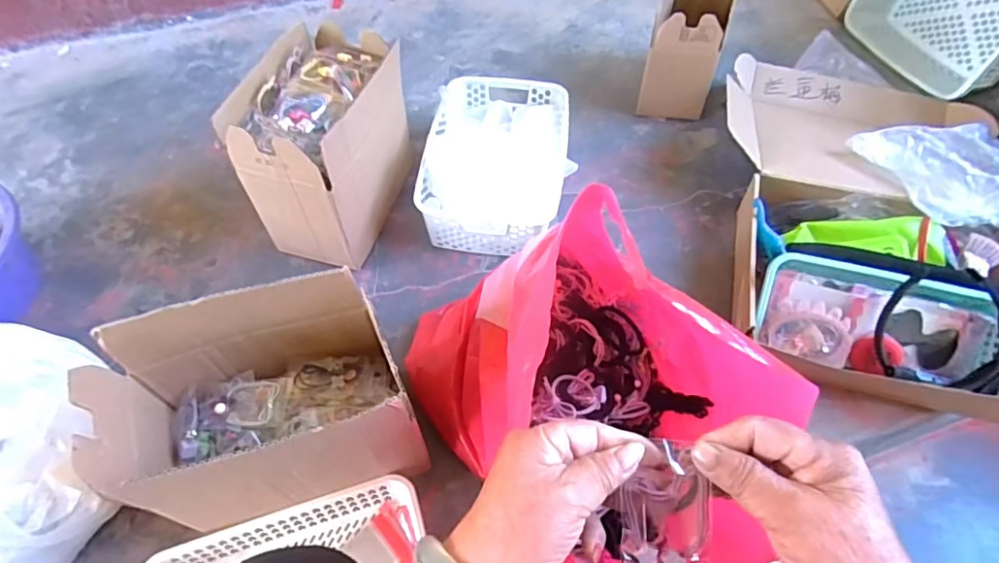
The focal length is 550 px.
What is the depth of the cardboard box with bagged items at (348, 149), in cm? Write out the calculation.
Edges: (326, 21), (326, 263)
Actual span ≈ 33.3 cm
Span in pixels = 263 - 21 = 242 px
Distance = focal length × actual span / span in pixels = 550 × 33.3 / 242 = 75.7 cm
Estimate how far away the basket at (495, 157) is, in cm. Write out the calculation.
Edges: (494, 77), (494, 255)
Actual span ≈ 26.8 cm
Span in pixels = 255 - 77 = 178 px
Distance = focal length × actual span / span in pixels = 550 × 26.8 / 178 = 82.8 cm
